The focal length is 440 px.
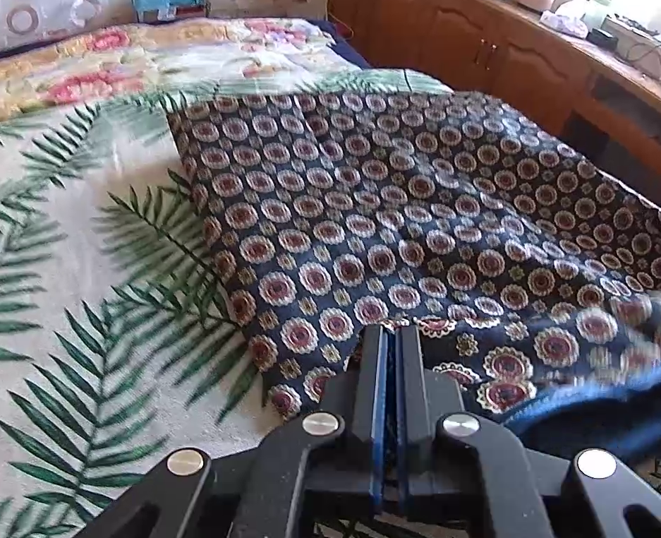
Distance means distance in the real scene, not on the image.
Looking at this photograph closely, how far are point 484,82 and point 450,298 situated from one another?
147.7 cm

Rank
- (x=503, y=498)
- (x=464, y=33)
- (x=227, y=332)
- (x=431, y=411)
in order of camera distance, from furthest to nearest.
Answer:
(x=464, y=33), (x=227, y=332), (x=431, y=411), (x=503, y=498)

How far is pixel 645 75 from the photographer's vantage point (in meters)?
1.07

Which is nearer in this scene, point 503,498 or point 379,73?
point 503,498

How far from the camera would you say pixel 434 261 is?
0.22 m

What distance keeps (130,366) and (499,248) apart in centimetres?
20.0

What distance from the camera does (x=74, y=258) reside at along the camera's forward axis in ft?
0.69

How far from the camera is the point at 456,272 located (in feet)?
0.73

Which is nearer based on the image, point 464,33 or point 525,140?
point 525,140

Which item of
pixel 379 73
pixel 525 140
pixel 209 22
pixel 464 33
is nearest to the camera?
pixel 525 140

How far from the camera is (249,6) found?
6.107ft

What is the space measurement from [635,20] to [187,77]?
165.8 cm

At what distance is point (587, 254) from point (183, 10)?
74.74 inches

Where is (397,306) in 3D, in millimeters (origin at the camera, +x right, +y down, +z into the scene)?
(31, 18, 202)

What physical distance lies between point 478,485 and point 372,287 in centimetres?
14.4

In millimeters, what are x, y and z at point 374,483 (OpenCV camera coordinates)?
(7, 39, 73)

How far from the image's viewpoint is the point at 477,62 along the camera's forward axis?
141.1cm

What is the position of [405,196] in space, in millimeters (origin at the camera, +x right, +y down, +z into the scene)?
(44, -42, 251)

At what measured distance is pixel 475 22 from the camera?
135.7 cm

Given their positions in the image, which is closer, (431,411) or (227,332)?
(431,411)

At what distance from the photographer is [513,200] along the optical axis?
0.890 feet

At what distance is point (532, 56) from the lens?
1215 mm

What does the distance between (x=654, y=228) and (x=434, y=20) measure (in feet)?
5.27
